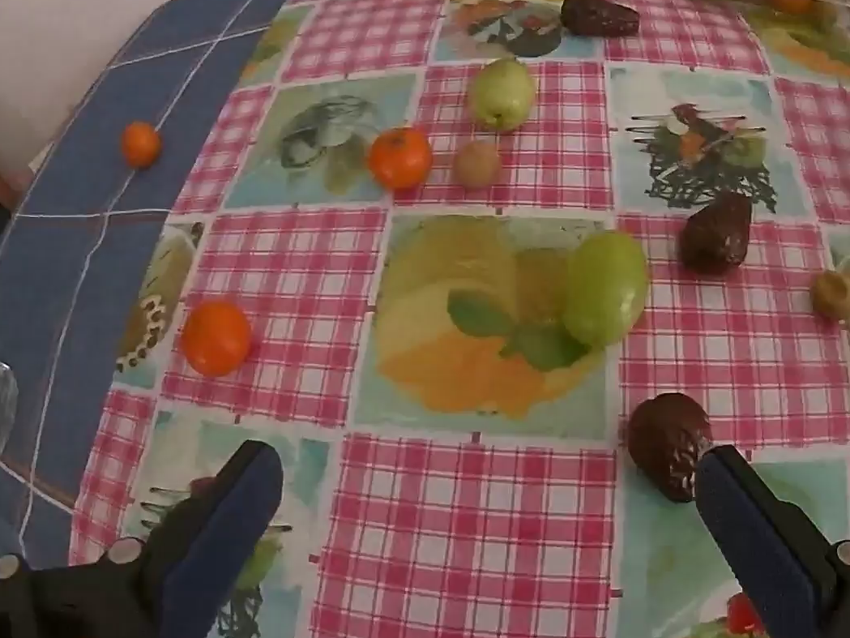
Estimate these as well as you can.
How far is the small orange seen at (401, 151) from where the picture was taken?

approx. 29.1 cm

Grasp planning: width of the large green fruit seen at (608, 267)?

approx. 4.0 cm

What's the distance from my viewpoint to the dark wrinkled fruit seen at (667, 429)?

approx. 20.0 cm

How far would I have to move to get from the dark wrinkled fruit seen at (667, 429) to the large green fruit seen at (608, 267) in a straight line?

approx. 8.1 cm

